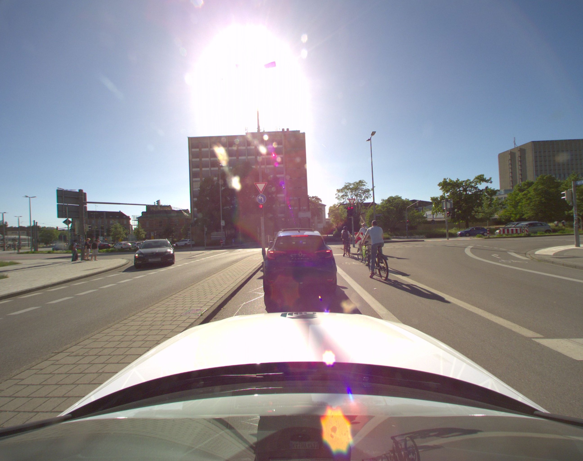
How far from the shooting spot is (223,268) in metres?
9.35

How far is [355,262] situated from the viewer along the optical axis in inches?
401

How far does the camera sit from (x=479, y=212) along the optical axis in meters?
41.3

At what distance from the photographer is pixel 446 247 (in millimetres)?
14956

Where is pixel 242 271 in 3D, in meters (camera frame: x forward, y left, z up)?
(7.79, 1.89, -1.48)

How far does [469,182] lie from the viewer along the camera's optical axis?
46000 millimetres

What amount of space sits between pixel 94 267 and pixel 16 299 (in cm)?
766

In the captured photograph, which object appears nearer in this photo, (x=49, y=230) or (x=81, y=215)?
(x=81, y=215)

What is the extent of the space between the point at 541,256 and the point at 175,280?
50.1 feet

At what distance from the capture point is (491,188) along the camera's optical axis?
136 feet

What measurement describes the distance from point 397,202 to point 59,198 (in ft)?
154

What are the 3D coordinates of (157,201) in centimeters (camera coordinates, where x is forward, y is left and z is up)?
(2702, 1716, 341)

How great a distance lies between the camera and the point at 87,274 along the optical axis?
9567 millimetres

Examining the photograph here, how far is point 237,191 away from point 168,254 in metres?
39.6

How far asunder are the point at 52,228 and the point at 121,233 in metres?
14.1

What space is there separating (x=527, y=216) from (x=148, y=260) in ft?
228

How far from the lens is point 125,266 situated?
12759 mm

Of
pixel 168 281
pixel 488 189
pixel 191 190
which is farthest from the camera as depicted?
pixel 191 190

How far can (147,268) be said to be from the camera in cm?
1086

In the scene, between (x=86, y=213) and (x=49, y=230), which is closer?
(x=86, y=213)

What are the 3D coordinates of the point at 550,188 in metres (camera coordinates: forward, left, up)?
(46.23, -54.11, 8.44)

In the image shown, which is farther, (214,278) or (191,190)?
(191,190)

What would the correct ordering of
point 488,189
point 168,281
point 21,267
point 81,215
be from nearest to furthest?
point 168,281 < point 21,267 < point 81,215 < point 488,189
